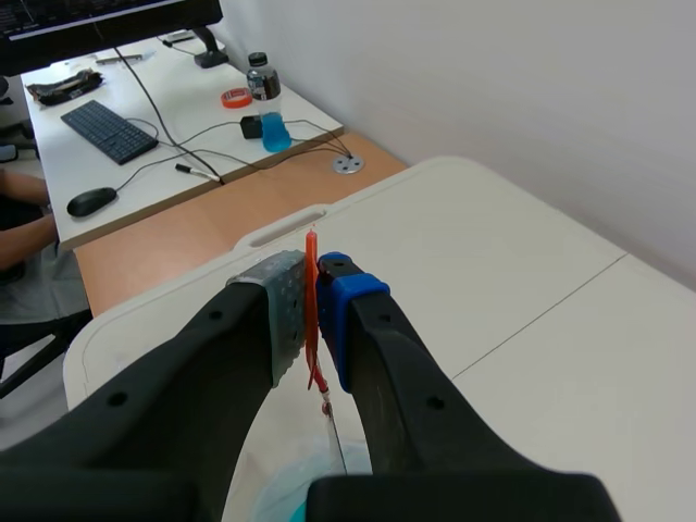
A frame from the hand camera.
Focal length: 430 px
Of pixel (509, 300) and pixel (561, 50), pixel (561, 50) is higher.
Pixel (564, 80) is 8 centimetres above the table.
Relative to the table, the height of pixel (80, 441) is 29 centimetres.
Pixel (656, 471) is 0 centimetres above the table.
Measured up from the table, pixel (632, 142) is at 4 centimetres.
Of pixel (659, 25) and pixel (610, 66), pixel (610, 66) is lower.
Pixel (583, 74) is 10 centimetres above the table.
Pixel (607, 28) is 15 centimetres above the table.
